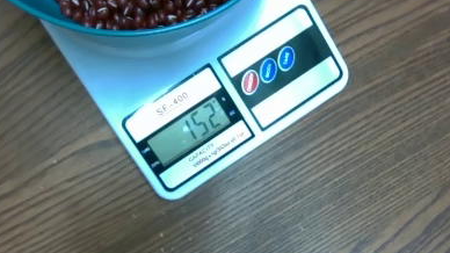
What is the real-world size of the display near (204, 121) at its longest, in inches? No need to be exact. -> Looks like 2 in.
the depth at the display near (204, 121), in inches? No need to be exact. -> Close to 10 in.
